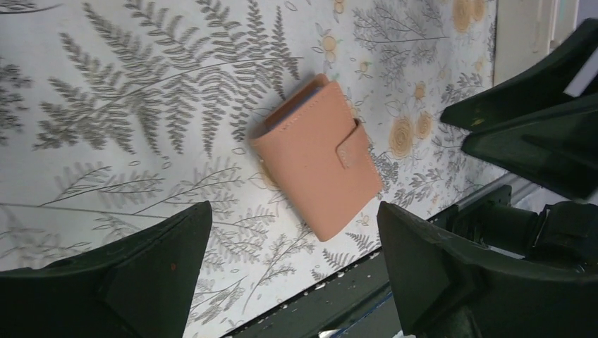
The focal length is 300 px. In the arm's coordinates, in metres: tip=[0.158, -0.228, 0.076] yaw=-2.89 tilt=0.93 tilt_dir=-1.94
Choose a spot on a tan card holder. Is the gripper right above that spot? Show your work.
Tan card holder: at (312, 146)
Going straight down, the gripper lands at: (234, 187)
Offset right in the image ≈ 0.048 m
Offset up in the image ≈ 0.026 m
Image right, in the arm's axes = (cos(yaw), sin(yaw)) = (cos(-2.89), sin(-2.89)) = (-0.969, -0.249)
Image up, in the arm's axes = (-sin(yaw), cos(yaw)) = (0.249, -0.969)
Move = offset right * image right + offset up * image up = 0.048 * (-0.969, -0.249) + 0.026 * (0.249, -0.969) = (-0.040, -0.037) m
Goal = tip + move = (0.158, -0.228) + (-0.040, -0.037) = (0.118, -0.265) m
Distance to move = sqrt((-0.040)^2 + (-0.037)^2) = 0.054 m
Lined up (within 0.02 m)? 0.054 >= 0.02, so no
